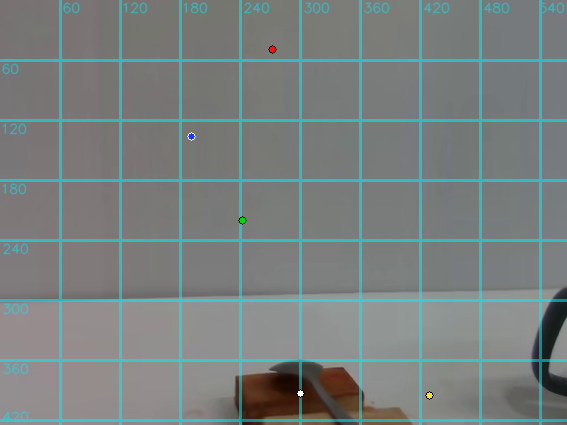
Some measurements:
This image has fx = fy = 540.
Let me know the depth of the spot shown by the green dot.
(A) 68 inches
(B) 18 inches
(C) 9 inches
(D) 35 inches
B
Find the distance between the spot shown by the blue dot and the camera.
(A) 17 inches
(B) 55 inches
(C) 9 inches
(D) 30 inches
A
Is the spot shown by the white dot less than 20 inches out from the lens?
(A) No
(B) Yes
B
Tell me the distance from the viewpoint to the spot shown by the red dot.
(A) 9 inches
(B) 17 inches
B
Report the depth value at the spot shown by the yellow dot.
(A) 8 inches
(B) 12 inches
B
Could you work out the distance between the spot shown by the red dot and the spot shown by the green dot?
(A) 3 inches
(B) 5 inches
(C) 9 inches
B
